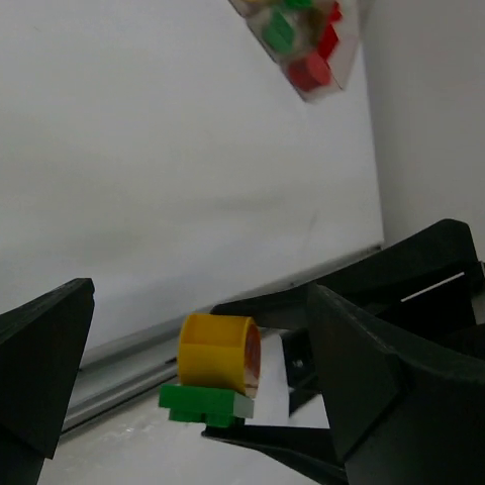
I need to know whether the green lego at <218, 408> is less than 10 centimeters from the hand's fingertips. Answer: yes
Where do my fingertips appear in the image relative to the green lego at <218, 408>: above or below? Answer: above
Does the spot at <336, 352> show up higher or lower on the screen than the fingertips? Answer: lower
